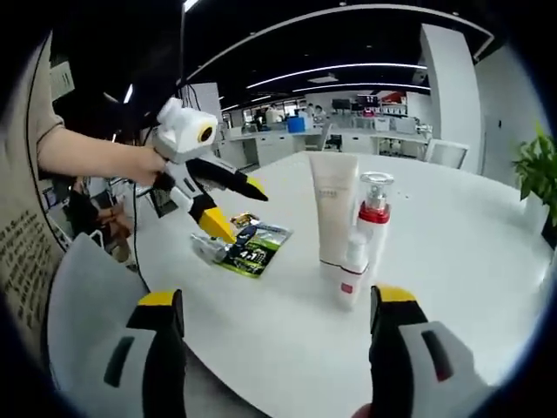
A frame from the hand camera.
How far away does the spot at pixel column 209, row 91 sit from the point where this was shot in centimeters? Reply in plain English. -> Roughly 368.9 centimetres from the viewpoint.
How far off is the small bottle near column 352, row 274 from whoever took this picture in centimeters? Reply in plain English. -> Maybe 17.7 centimetres.
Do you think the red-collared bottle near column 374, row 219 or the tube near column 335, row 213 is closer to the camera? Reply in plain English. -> The red-collared bottle is closer to the camera.
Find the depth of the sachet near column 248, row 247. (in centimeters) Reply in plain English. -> The sachet near column 248, row 247 sits about 37.3 centimetres away.
